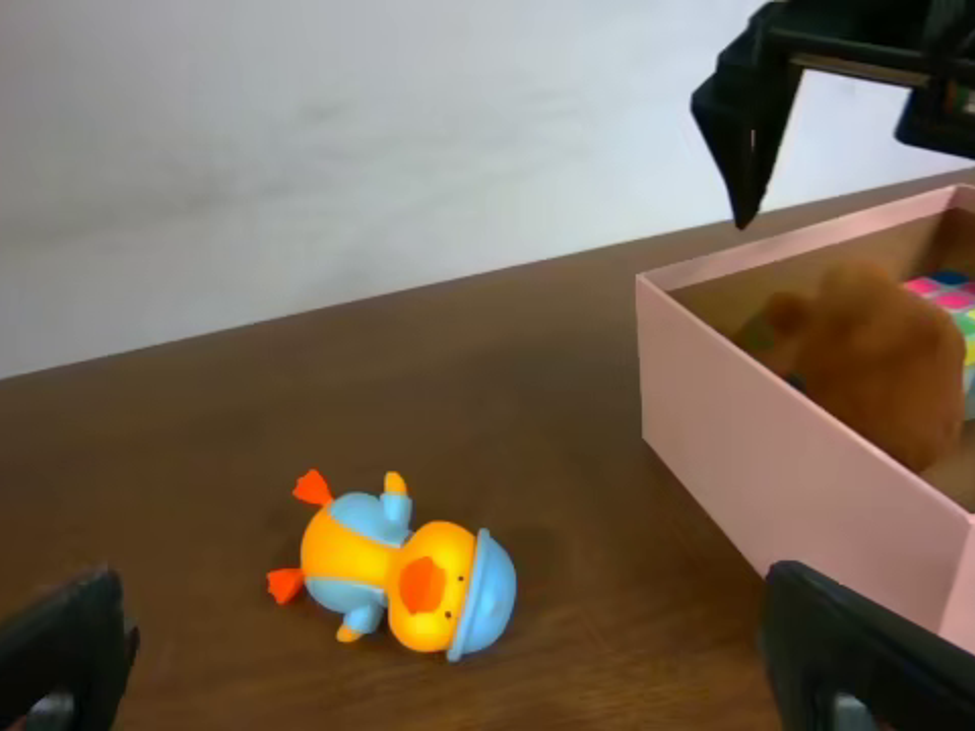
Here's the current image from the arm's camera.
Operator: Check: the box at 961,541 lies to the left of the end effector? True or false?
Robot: False.
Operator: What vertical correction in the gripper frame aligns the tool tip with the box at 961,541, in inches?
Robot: Down by 1.9 inches.
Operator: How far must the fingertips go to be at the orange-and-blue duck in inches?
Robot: 7.2 inches.
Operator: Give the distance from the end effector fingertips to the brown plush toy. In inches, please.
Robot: 10.6 inches.
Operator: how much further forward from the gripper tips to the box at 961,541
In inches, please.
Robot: 2.7 inches.
